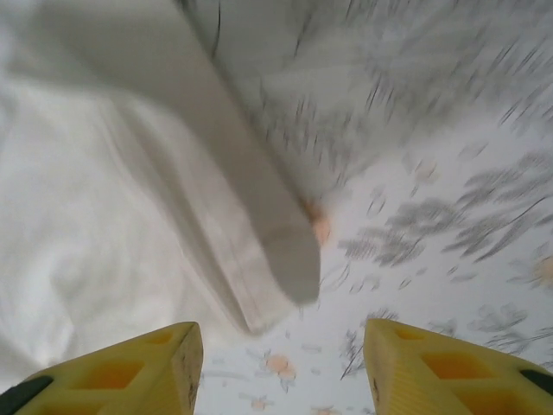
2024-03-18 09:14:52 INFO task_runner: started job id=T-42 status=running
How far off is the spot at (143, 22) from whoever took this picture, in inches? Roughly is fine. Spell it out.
five inches

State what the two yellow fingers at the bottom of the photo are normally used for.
They are normally used for gripping and holding objects.

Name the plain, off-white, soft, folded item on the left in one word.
Cloth

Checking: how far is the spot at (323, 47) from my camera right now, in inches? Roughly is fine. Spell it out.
five inches

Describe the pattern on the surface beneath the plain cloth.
It has a printed pattern of grey leaves and small orange flowers on a white background.

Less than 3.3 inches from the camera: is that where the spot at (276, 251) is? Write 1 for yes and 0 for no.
0

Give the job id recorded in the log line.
The job id in the log line is T-42.

